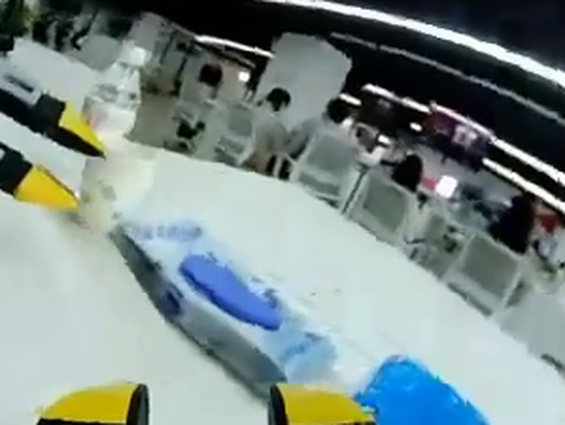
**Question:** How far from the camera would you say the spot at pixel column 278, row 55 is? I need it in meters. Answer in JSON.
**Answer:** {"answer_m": 4.860}

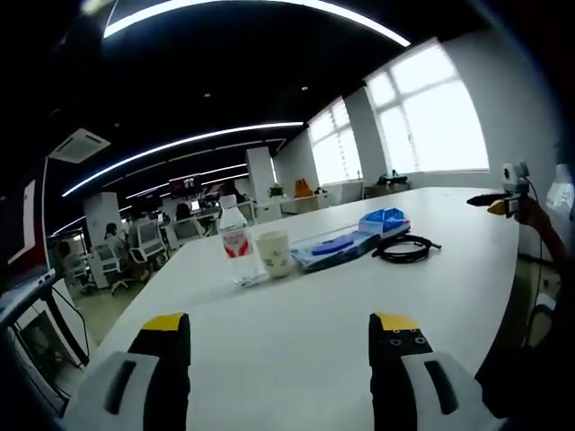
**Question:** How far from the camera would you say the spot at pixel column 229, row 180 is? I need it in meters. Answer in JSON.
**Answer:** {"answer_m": 5.183}

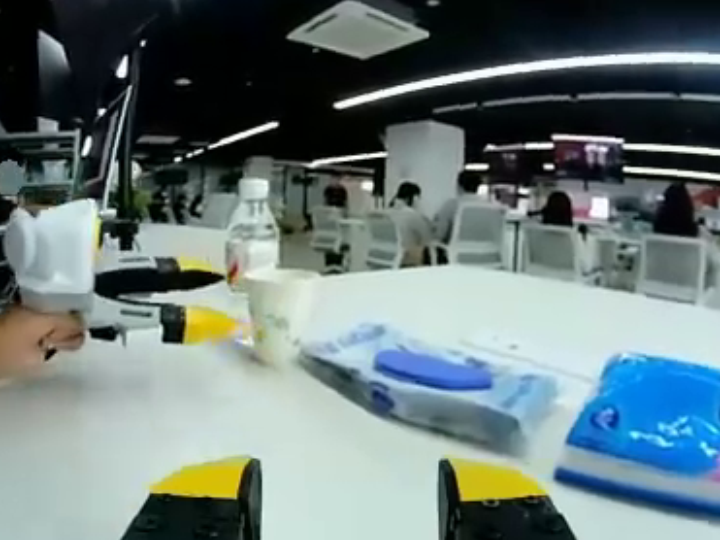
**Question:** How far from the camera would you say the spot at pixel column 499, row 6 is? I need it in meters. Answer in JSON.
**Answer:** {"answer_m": 2.847}

